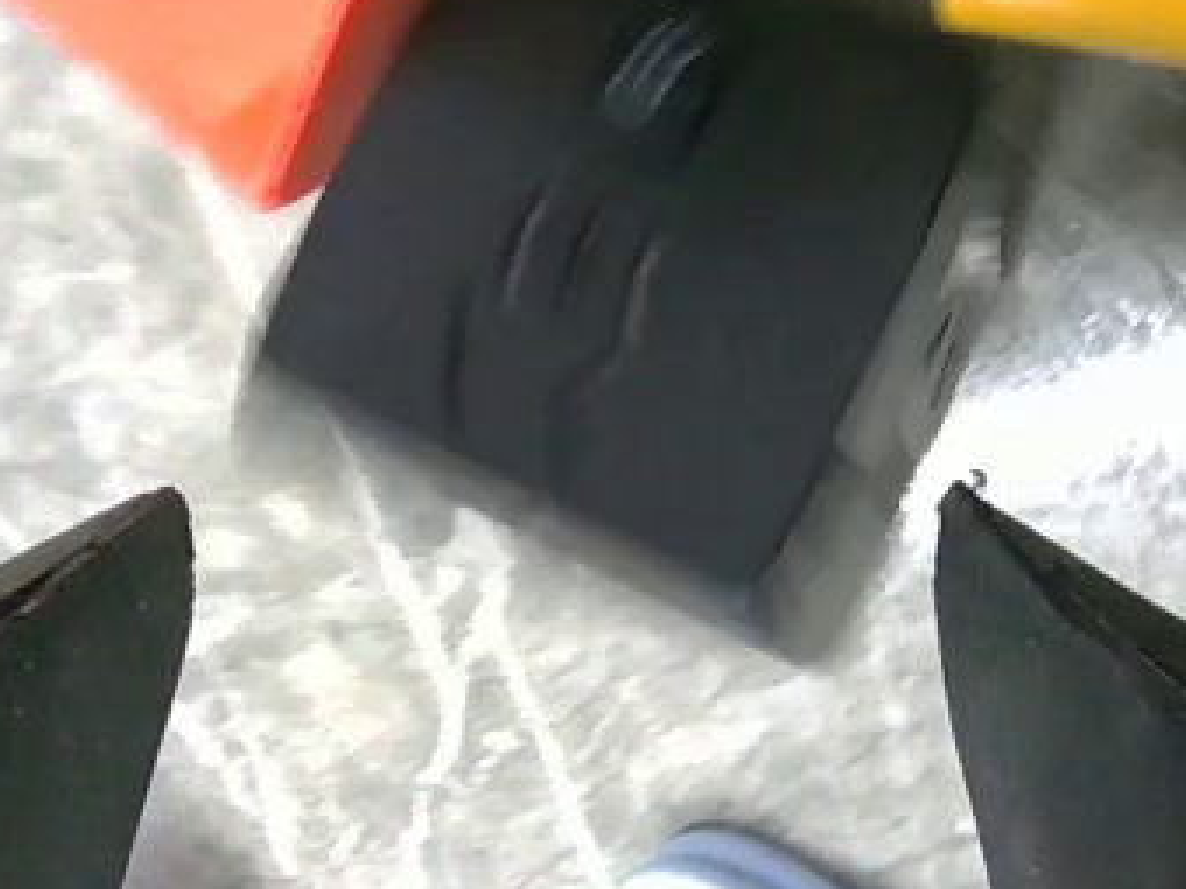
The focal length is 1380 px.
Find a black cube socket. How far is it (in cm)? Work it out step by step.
Pixel: (652, 246)
Edges: (539, 501), (787, 3)
Apparent span = sqrt((787 - 539)^2 + (501 - 3)^2) = 556 px
True span ≈ 5.4 cm
Distance from the camera = focal length * true span / apparent span = 1380 * 5.4 / 556 = 13.4 cm
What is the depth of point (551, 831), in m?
0.289
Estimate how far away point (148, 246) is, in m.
0.268
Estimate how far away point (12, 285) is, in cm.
30.0
